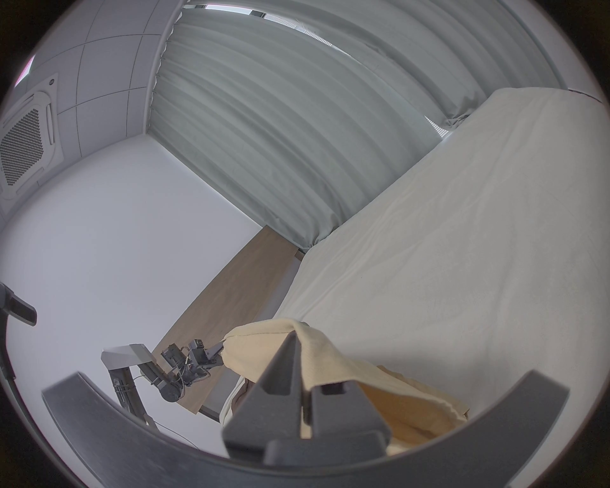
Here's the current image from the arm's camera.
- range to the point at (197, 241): 117.5cm
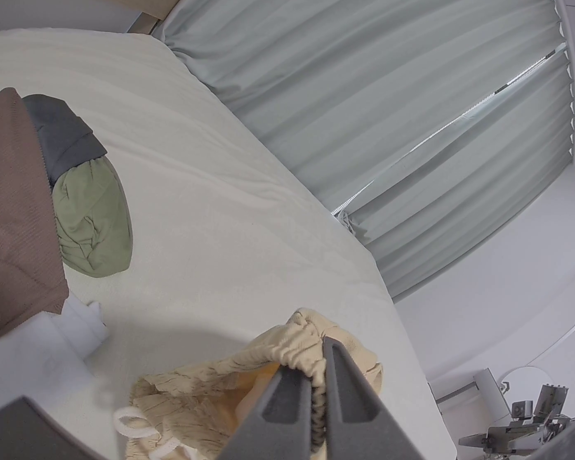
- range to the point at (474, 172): 118.8cm
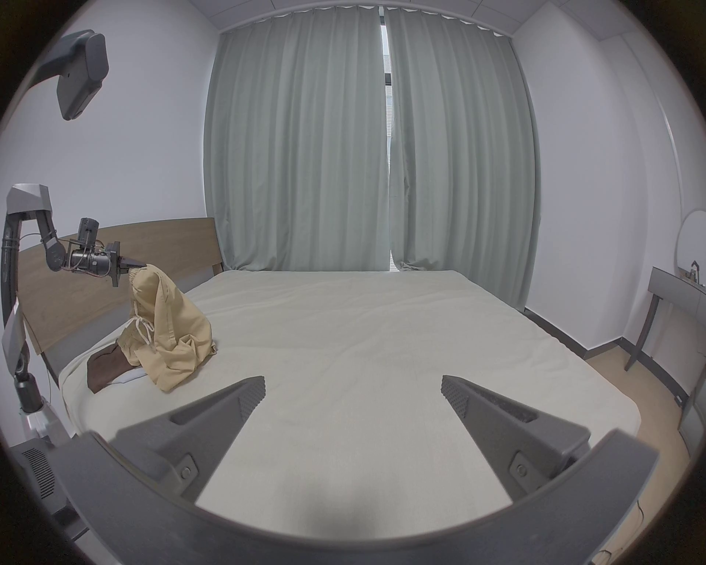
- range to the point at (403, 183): 124.2cm
